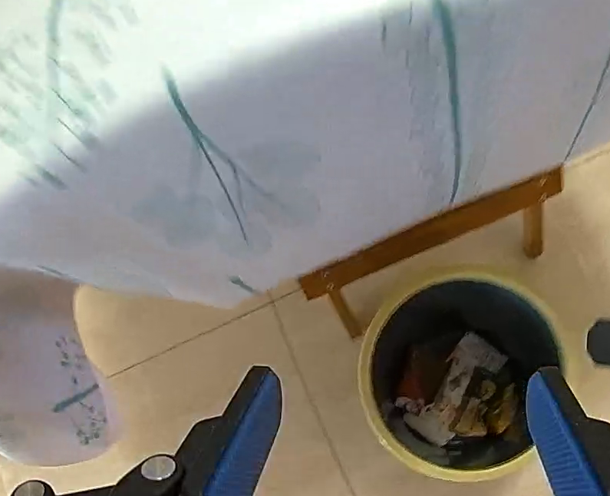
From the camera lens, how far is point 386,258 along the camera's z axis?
2.100 ft

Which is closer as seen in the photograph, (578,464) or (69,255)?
(578,464)

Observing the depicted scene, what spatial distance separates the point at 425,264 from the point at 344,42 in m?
0.66

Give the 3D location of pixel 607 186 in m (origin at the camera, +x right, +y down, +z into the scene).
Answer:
(0.551, -0.118, 0.738)

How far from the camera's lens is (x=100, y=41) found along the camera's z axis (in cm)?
15.9

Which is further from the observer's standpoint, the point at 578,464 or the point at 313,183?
the point at 313,183

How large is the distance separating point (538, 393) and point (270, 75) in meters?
0.12

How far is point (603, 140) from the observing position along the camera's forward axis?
251mm

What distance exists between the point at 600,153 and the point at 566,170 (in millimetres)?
89

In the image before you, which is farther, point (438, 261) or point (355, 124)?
point (438, 261)

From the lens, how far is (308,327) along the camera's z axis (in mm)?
784

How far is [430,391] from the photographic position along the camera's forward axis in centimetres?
66.9

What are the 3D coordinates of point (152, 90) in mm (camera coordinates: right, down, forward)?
(-50, -50, 140)

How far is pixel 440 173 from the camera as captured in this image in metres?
0.22

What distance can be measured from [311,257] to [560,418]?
0.618ft

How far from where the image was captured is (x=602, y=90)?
0.638 ft

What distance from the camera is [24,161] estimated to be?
0.14 m
